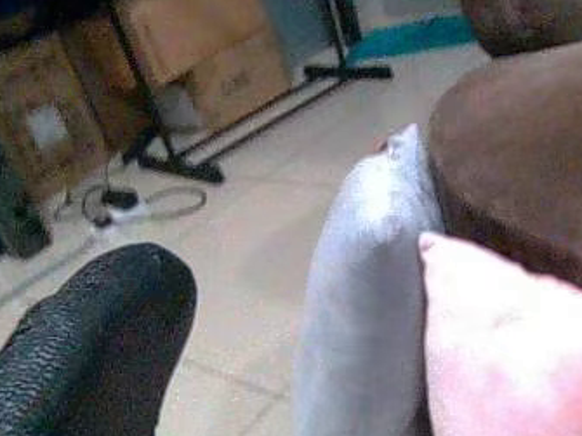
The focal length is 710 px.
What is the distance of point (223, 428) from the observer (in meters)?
0.94

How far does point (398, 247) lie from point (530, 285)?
5.21 inches

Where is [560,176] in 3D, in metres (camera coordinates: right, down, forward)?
(0.203, -0.031, 0.518)

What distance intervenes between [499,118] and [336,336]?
0.25 m

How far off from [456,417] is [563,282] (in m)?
0.13

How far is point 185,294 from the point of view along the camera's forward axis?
0.337 ft

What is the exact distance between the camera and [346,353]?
2.175ft

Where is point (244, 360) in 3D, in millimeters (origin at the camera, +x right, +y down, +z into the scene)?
(-69, 212, 1049)

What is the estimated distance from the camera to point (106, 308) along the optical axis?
0.08 m

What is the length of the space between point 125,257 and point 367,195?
0.56 m

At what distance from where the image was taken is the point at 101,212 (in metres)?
1.57

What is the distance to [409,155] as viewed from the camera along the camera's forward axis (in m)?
0.73

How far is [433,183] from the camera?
26.66 inches

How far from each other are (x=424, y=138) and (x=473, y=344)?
28.1cm

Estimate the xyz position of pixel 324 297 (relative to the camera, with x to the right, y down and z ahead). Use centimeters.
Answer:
(3.1, 7.6, 66.5)

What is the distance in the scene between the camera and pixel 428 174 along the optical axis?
0.69 metres

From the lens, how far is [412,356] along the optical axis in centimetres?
64.8
